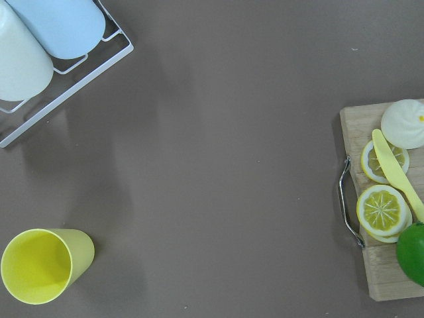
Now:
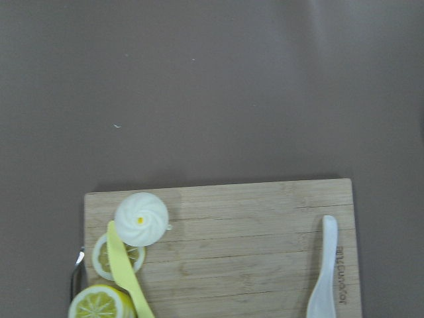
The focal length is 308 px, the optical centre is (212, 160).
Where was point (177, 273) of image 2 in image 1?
out of view
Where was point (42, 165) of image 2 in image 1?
[293, 90]
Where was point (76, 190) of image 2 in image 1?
[327, 109]
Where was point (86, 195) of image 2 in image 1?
[345, 109]
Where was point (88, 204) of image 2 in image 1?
[348, 117]
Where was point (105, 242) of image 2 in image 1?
[372, 149]
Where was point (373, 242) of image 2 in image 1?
out of view
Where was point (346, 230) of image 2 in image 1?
out of view
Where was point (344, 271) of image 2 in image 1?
out of view
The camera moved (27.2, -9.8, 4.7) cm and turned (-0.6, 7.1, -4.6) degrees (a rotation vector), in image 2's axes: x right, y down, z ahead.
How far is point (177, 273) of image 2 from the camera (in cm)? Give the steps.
Same point in image 1: out of view, so can't triangulate
Estimated depth ≈ 36.3 cm
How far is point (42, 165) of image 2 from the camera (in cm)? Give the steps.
Same point in image 1: (293, 90)
Lens distortion: small
Corrected for the turn = (293, 90) rotated by (0.6, -7.1, 4.6) degrees = (259, 93)
Disparity in x = 259 - 42 = 217 px
Pixels from centre = 259 - 212 = 47 px
Depth = (focal length · move right - pixels from centre · move ahead) / disparity = (308 · 27.2 - 47 · 4.7) / 217 = (8377.6 - 220.9) / 217 = 8156.7 / 217 = 37.6 cm
